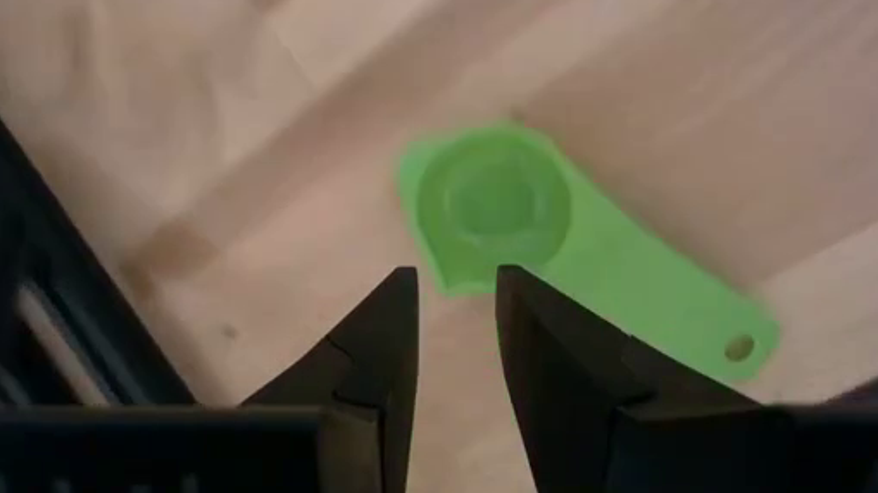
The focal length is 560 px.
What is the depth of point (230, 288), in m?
0.236
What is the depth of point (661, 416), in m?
0.050
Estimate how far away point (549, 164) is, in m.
0.196
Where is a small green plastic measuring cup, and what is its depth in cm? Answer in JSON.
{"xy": [506, 207], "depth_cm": 20.1}
